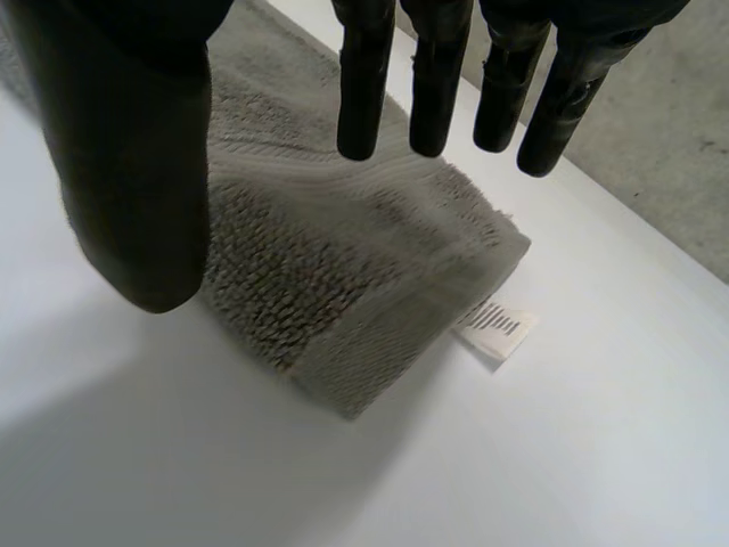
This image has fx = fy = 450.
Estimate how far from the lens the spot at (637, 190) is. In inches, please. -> 22.7 in
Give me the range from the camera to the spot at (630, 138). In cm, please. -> 56.4 cm
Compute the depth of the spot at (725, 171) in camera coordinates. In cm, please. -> 52.3 cm
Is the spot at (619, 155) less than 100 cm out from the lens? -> yes
